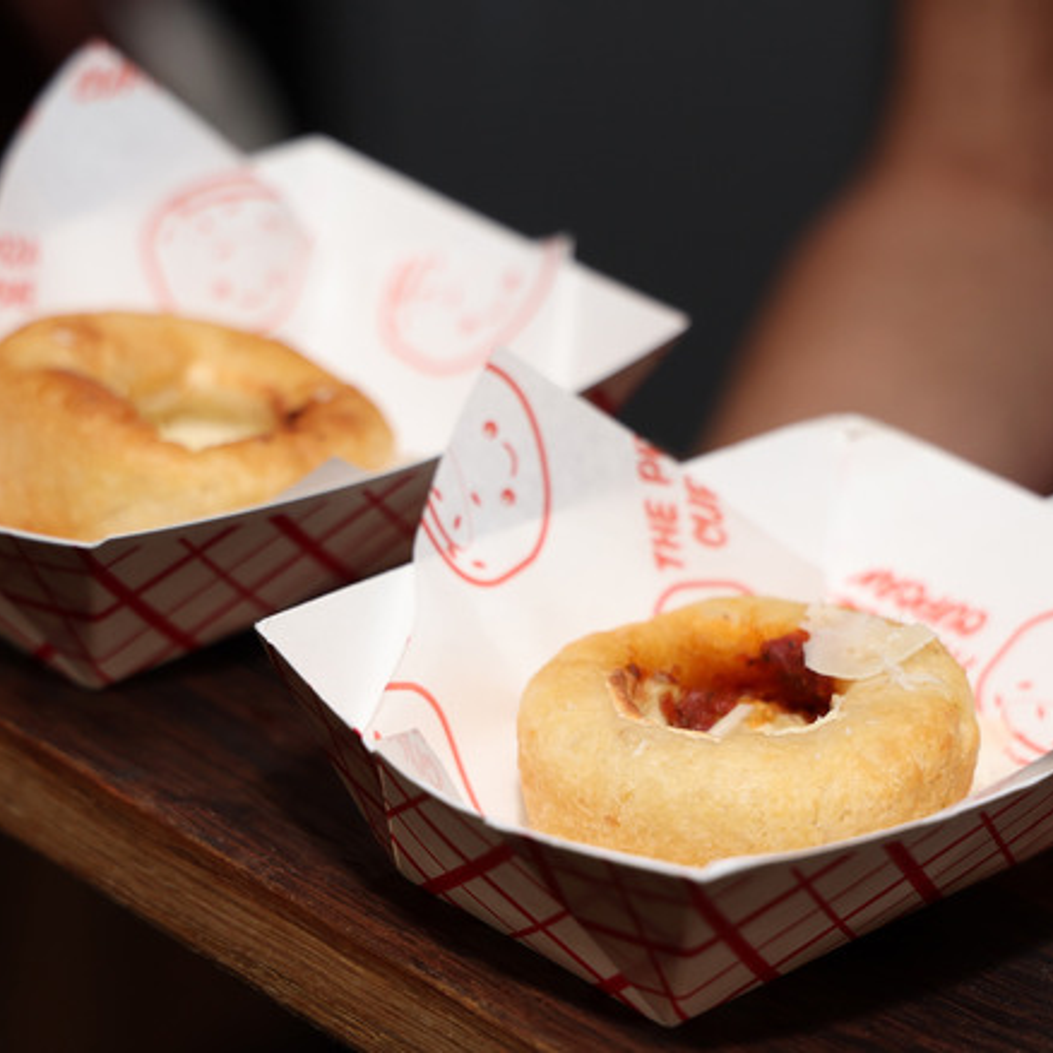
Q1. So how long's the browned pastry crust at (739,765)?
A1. My estimate is 2.5 inches.

